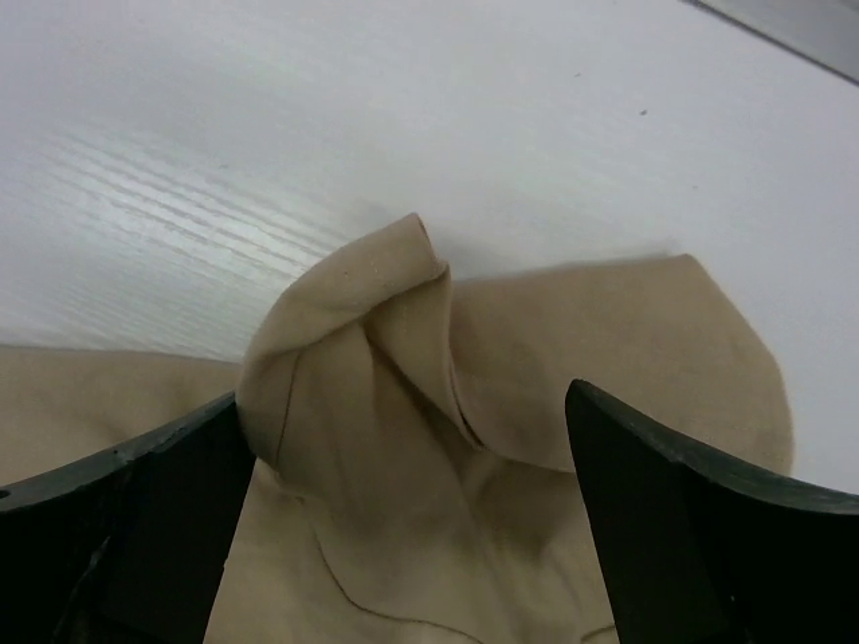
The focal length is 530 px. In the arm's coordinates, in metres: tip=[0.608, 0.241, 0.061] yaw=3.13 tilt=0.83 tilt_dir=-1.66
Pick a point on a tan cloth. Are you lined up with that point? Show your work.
Tan cloth: at (422, 517)
Where the gripper would land, going straight down: (413, 392)
Gap right in the picture: about 0.001 m
Gap up in the picture: about -0.039 m
Picture right, in the arm's axes = (cos(yaw), sin(yaw)) = (cos(3.13), sin(3.13)) = (-1.000, 0.012)
Picture up, in the arm's axes = (-sin(yaw), cos(yaw)) = (-0.012, -1.000)
Move = gap right * picture right + gap up * picture up = 0.001 * (-1.000, 0.012) + (-0.039) * (-0.012, -1.000) = (-0.001, 0.039) m
New position = tip + move = (0.608, 0.241) + (-0.001, 0.039) = (0.607, 0.280) m
Distance to move = sqrt((-0.001)^2 + 0.039^2) = 0.039 m
Lined up (within 0.02 m)? 0.039 >= 0.02, so no
